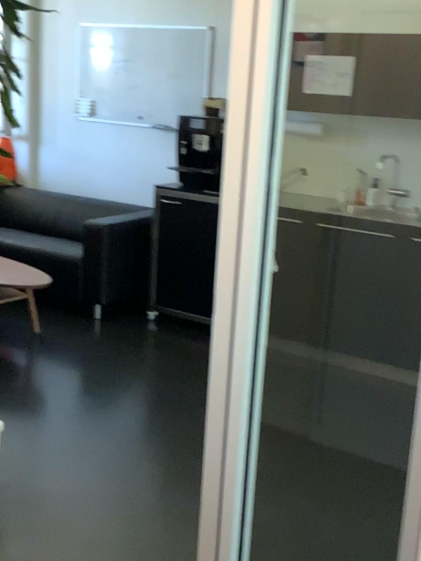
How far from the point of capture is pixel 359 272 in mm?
4532

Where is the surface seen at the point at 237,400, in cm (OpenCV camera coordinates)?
(6, 28, 188)

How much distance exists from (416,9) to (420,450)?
146 inches

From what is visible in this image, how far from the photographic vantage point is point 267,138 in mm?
1728

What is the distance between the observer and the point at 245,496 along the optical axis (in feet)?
6.59

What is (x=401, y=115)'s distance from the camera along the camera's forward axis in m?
4.61

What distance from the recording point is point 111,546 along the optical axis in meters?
2.76

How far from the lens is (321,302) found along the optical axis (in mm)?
4640

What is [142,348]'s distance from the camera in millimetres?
4794

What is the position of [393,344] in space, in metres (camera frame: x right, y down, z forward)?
(1.01, 0.35, 4.51)

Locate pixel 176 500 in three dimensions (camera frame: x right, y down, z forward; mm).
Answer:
(-128, 826, 3071)

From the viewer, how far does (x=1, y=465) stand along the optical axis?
10.8ft

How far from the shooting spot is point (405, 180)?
4862mm
